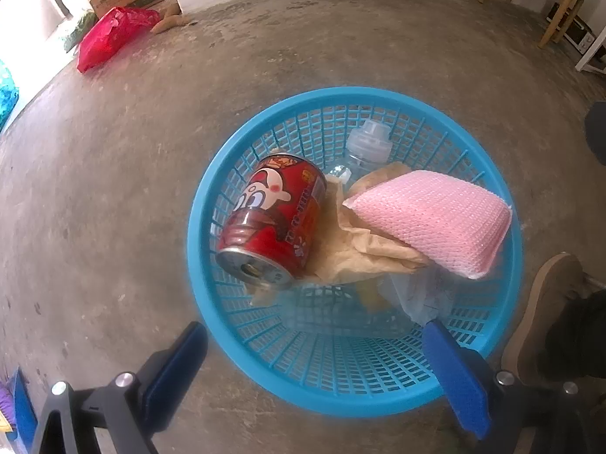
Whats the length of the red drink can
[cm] 9.9
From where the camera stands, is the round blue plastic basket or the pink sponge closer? pink sponge
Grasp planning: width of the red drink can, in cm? 5.7
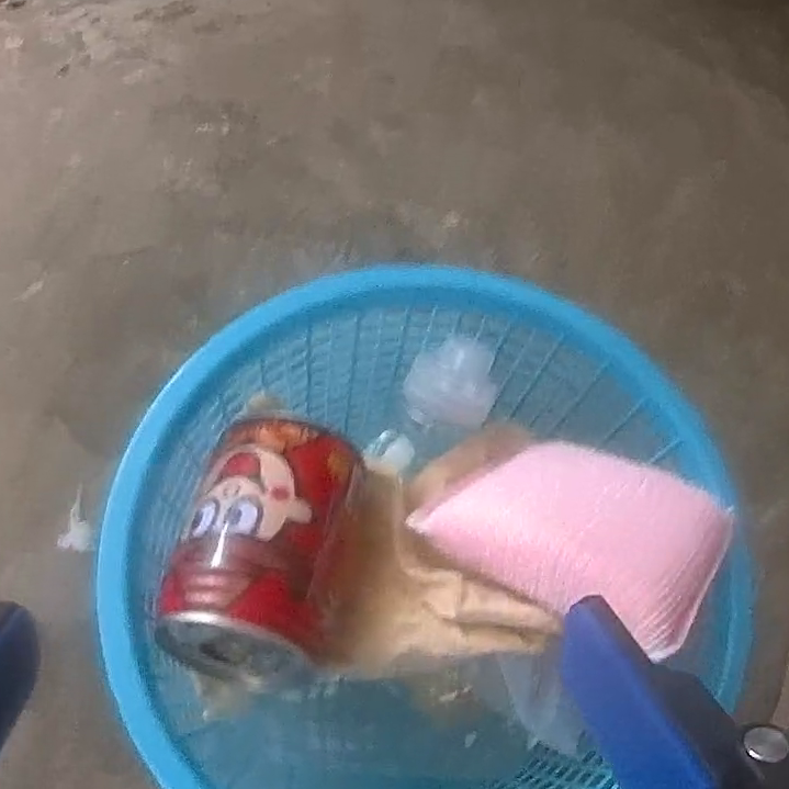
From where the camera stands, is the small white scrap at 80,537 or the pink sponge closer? pink sponge
